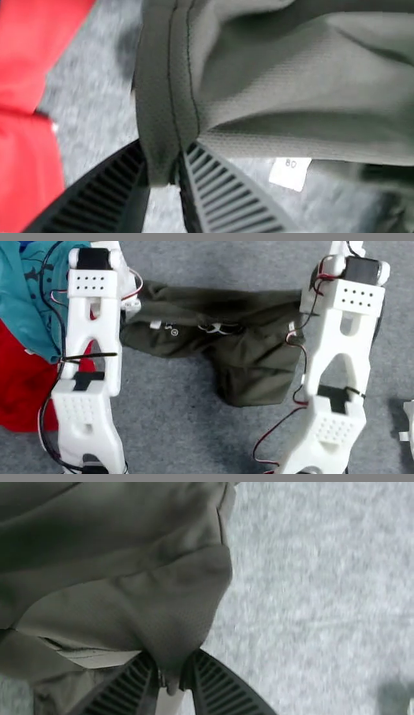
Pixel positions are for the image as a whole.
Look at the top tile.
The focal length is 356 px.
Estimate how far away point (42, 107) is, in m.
0.197
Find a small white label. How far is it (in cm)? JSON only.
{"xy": [291, 174], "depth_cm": 21.2}
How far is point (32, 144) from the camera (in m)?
0.195
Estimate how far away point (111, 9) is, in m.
0.178
